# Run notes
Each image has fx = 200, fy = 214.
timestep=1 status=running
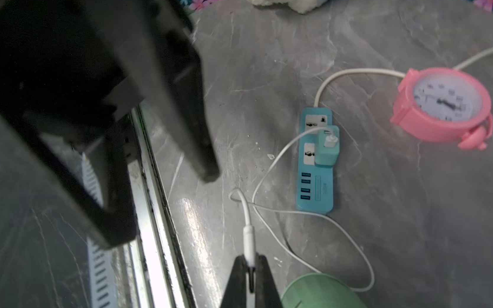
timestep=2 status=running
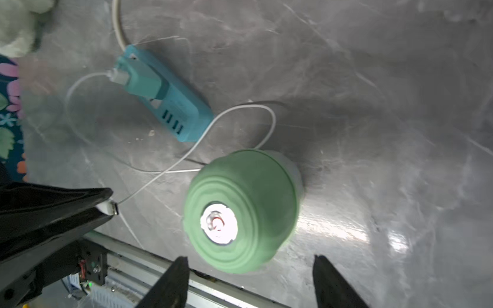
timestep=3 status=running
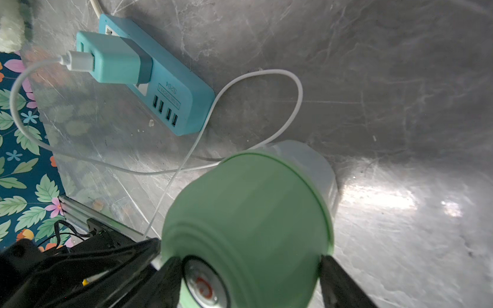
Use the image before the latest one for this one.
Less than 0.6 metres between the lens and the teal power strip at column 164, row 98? yes
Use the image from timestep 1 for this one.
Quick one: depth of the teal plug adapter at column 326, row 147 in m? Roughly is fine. around 0.27 metres
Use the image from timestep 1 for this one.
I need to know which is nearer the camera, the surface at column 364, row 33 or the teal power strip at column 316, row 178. the teal power strip at column 316, row 178
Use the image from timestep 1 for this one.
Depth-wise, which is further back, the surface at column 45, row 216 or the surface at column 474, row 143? the surface at column 45, row 216
